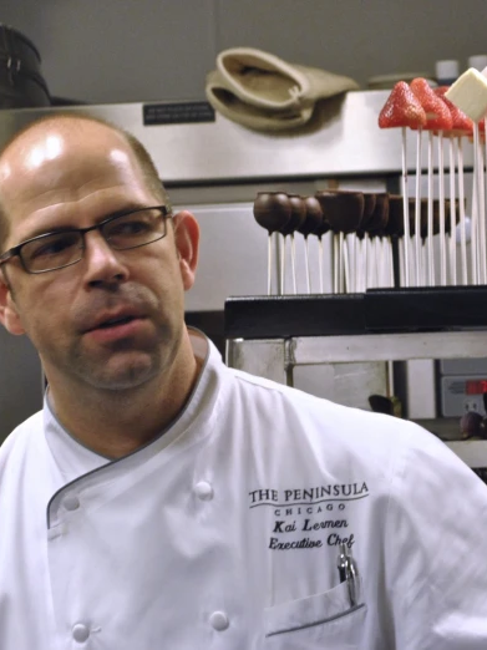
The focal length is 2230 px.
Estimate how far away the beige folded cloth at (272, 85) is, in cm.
242.4
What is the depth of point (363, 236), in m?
1.90
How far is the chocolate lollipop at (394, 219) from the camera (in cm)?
194.9
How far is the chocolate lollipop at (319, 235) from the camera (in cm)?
188.9
